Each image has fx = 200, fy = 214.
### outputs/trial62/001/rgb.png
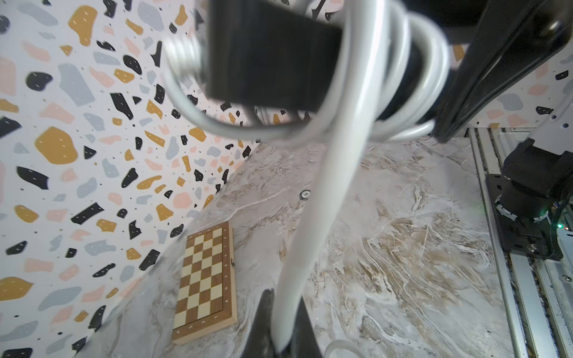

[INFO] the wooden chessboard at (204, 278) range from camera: 44.9 cm
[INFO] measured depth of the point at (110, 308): 48.5 cm
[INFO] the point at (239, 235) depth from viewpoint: 55.4 cm
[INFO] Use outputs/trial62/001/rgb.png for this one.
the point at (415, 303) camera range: 34.7 cm
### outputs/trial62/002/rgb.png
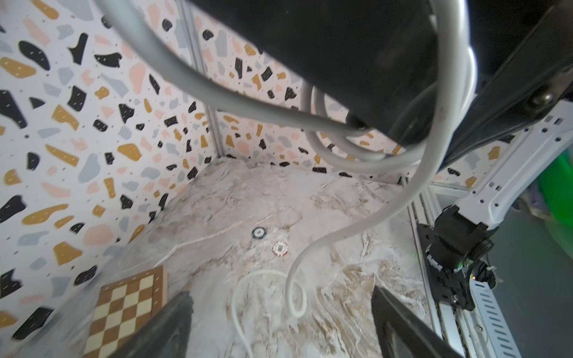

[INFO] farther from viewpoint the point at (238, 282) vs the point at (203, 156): the point at (203, 156)
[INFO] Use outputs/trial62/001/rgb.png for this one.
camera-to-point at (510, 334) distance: 29.4 cm
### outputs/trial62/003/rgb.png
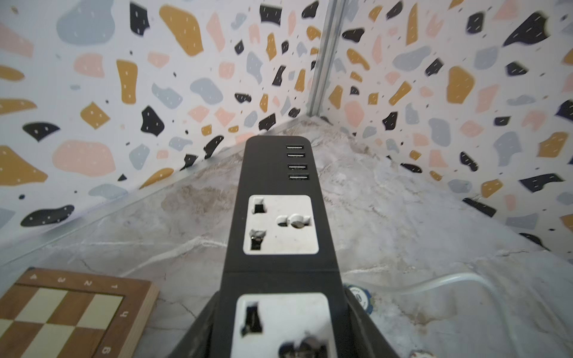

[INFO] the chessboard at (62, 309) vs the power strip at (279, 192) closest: the power strip
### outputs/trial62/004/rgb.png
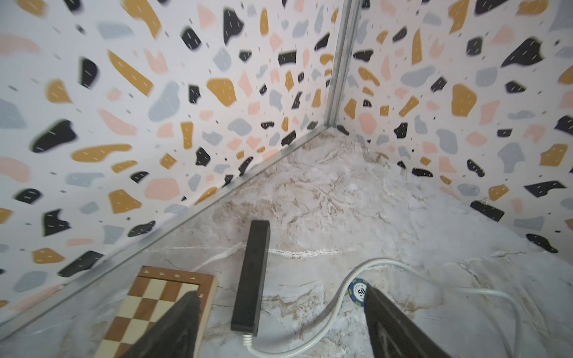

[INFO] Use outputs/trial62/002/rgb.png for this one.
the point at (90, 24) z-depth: 42.3 cm
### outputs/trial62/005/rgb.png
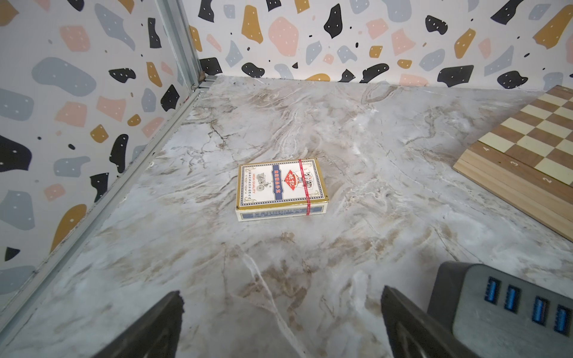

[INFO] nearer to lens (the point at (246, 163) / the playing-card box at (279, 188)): the playing-card box at (279, 188)
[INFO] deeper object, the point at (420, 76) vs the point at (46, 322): the point at (420, 76)
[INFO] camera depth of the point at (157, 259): 18.0 cm
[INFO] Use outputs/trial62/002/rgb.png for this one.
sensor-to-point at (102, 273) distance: 48.3 cm
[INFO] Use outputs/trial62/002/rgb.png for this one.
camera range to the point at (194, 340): 37.5 cm
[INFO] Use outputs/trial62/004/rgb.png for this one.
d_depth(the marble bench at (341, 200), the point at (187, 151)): 5.9 cm
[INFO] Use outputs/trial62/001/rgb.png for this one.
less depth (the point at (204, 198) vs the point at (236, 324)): the point at (236, 324)
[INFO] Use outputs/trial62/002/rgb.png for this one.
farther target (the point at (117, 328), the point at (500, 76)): the point at (117, 328)
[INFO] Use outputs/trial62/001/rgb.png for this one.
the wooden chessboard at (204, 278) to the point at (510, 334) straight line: 53.3 cm
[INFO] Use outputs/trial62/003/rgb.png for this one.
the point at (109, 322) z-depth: 18.3 cm
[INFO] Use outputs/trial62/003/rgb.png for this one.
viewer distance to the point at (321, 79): 50.7 cm
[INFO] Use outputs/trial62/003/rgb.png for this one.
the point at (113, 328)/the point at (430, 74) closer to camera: the point at (113, 328)
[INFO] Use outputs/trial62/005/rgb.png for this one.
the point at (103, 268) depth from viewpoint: 17.7 cm
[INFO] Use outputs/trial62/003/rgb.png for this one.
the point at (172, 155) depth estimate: 35.8 cm
